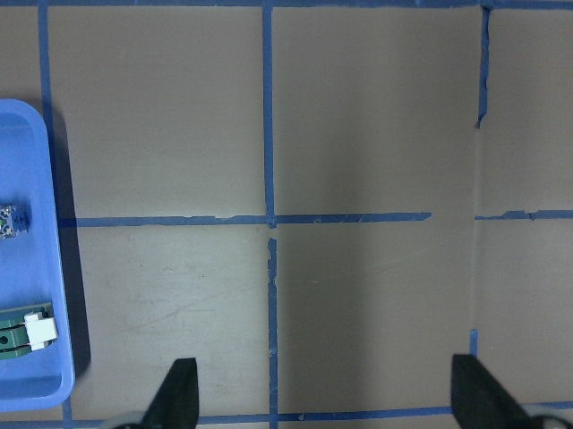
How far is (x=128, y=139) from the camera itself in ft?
1.489

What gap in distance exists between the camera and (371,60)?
0.458 m

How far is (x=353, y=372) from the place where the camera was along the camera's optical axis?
49.3 cm

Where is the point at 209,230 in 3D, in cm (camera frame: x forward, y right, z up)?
(46.8, -9.0, -1.6)

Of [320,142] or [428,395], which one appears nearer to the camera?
[320,142]

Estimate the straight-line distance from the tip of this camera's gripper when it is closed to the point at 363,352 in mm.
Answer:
356

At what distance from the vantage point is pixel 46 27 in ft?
1.437

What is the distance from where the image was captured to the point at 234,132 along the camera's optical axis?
1.505 feet

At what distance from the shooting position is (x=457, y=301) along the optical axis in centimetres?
49.1

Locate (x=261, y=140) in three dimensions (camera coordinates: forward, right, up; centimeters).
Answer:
(46.1, -3.0, 8.4)

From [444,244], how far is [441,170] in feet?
0.283

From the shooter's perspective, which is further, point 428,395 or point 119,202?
point 428,395

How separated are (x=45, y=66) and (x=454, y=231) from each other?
1.601 feet

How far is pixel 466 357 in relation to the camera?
14.1 cm

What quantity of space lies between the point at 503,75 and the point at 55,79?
49.3cm

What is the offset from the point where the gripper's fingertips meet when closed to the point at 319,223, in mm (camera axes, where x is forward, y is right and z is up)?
(313, 22, 49)

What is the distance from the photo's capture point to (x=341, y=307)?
0.485 m

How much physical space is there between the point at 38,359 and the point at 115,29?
1.237ft

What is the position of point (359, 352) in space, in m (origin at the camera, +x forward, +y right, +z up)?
(0.491, 0.083, -0.162)

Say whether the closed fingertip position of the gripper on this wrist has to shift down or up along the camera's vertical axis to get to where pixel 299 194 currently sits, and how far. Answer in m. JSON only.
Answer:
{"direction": "up", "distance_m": 0.082}

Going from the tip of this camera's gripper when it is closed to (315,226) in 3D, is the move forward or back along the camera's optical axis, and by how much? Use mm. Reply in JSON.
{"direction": "forward", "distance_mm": 314}

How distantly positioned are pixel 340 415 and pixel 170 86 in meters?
0.428

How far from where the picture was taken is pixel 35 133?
0.420m

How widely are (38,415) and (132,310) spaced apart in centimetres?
16.8
